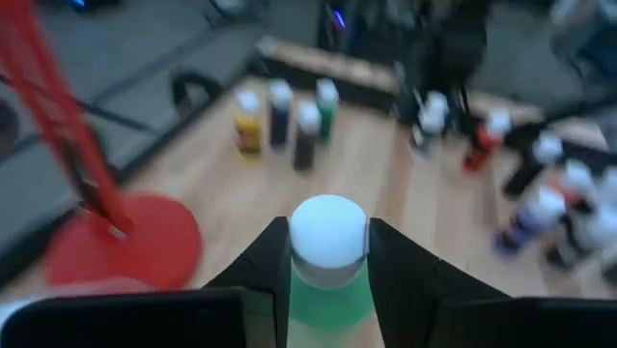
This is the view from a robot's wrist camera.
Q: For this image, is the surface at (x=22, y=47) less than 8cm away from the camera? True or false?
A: False.
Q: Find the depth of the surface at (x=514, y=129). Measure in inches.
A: It's 21.0in away.
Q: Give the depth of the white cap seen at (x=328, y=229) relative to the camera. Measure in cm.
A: Maybe 9.7cm.
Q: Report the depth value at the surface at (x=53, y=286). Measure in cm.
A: Its depth is about 28.6cm.
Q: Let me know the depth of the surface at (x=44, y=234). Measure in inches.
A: Estimated at 12.9in.
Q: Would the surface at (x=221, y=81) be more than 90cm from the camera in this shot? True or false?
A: False.
